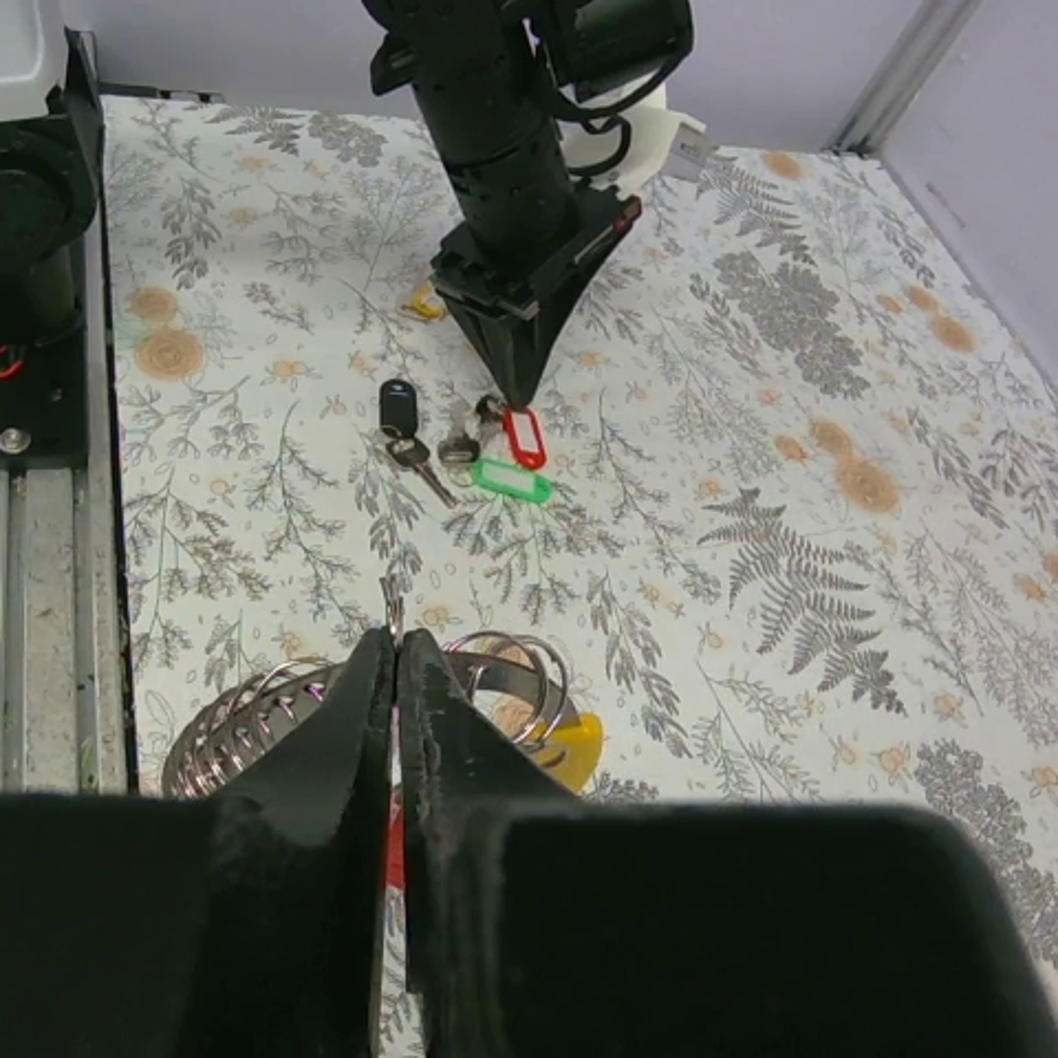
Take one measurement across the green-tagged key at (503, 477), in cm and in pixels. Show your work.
Actual size ≈ 4.9 cm
Edges: (472, 469), (553, 491)
Apparent size = √((553 − 472)² + (491 − 469)²) = 84 px
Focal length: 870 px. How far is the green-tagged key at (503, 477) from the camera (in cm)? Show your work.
Distance from the camera = focal length × actual size / apparent size = 870 × 4.9 / 84 = 50.8 cm
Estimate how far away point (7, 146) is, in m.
0.359
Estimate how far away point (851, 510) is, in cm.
54.7
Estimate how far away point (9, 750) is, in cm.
36.0
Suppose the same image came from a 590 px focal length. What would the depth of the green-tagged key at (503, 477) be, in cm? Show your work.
Distance from the camera = focal length × actual size / apparent size = 590 × 4.9 / 84 = 34.4 cm
